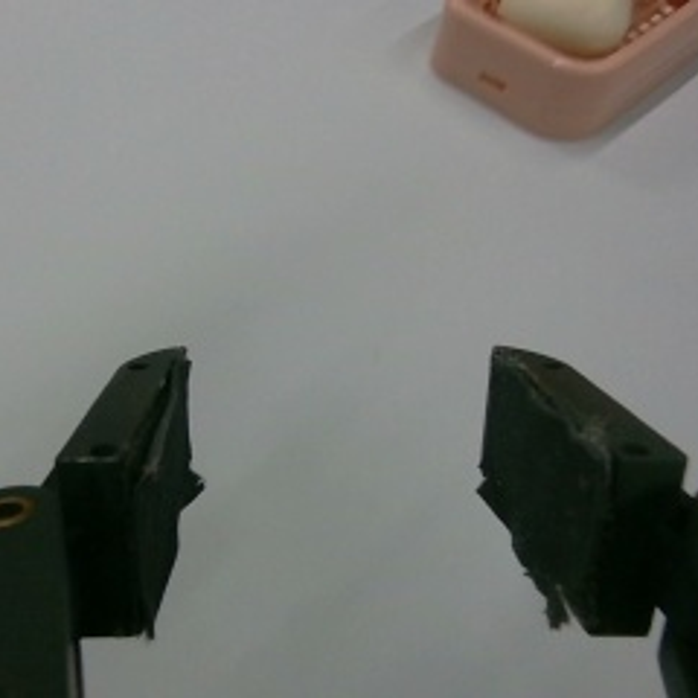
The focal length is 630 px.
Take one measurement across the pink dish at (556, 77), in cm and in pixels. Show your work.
Physical size ≈ 10.9 cm
Edges: (437, 69), (676, 69)
Size in the image = 676 - 437 = 239 px
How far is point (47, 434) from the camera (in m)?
0.205
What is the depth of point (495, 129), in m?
0.279
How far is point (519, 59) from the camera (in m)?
0.258
